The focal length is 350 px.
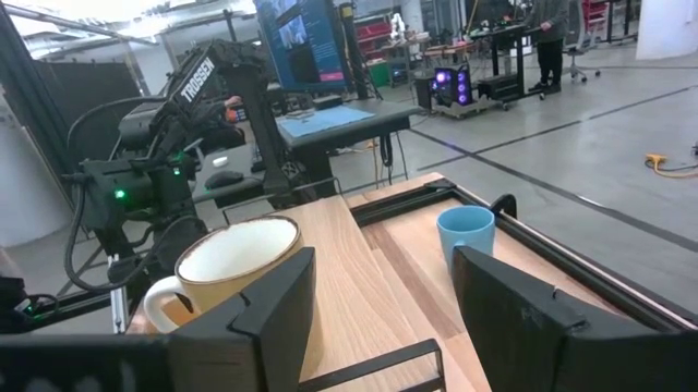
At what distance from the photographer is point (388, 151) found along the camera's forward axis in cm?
157.6

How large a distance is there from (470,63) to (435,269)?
4.97 meters

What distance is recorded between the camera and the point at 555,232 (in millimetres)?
2066

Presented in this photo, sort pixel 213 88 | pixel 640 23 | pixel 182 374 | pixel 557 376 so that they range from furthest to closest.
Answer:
pixel 640 23, pixel 213 88, pixel 557 376, pixel 182 374

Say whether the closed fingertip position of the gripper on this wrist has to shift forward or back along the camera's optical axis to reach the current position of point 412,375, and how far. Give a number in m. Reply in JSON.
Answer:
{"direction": "forward", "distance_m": 0.158}

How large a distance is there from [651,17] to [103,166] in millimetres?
6361

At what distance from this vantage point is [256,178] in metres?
1.06

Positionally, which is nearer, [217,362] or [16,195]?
[217,362]

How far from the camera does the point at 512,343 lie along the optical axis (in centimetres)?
7.4

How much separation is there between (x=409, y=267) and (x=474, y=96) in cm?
453.8

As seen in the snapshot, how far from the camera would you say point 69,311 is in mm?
721

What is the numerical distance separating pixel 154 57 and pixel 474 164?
4.14 m

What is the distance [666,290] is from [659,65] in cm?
467.7

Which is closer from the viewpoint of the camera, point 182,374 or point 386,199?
point 182,374

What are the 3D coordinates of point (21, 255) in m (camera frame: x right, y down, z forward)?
(-3.255, 0.572, 3.470)

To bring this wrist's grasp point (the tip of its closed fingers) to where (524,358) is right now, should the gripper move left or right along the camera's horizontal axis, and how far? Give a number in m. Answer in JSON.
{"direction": "right", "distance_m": 0.024}

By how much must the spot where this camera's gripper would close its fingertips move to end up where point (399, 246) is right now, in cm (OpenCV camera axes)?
(8.9, 7.9, 59.9)

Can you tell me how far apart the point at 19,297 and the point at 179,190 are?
0.54 meters

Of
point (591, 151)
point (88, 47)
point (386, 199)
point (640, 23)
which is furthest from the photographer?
point (640, 23)

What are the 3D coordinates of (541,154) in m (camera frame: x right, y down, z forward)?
(1.683, -0.384, 3.094)

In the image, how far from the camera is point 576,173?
2.65 meters

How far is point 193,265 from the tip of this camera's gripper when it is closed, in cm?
20.8

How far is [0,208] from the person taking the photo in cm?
347.0

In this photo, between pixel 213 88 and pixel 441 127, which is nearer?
pixel 213 88

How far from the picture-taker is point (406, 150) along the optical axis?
156.87 inches

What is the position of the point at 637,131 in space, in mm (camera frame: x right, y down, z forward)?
(2530, -586, 3082)

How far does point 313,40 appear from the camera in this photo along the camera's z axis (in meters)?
1.02
